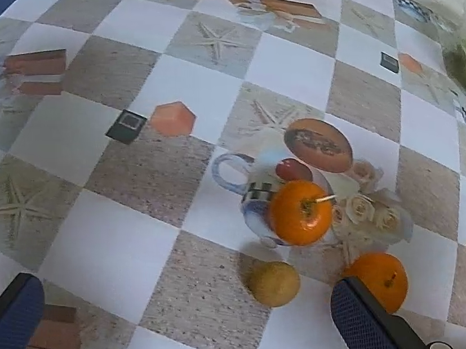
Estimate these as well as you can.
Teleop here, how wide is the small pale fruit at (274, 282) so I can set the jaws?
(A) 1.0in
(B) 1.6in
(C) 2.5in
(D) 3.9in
(A)
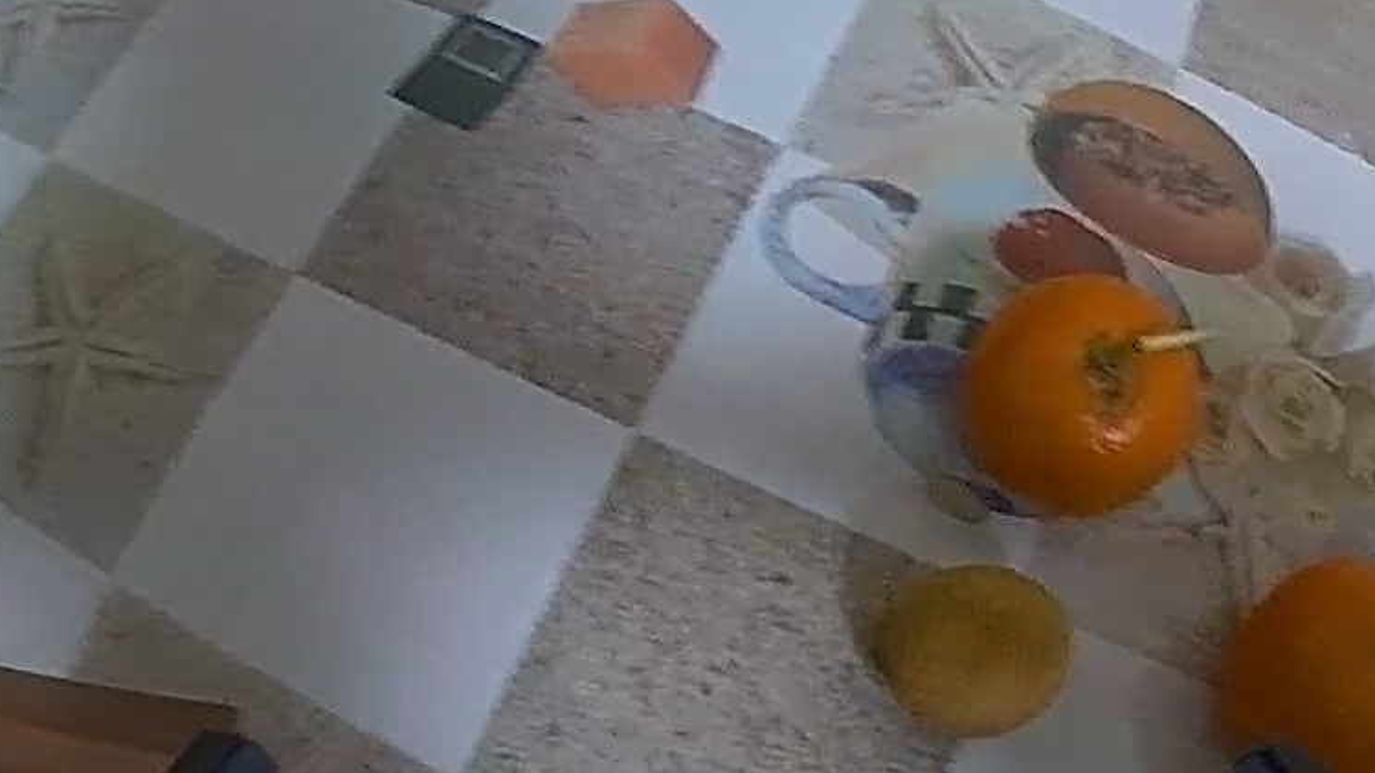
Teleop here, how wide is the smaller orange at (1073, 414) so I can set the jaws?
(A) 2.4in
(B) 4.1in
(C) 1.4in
(C)
